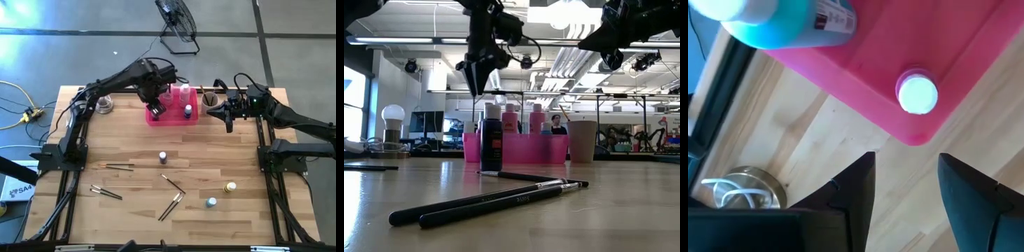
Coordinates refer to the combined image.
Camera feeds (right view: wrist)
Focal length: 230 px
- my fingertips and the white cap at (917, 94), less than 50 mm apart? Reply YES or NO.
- NO
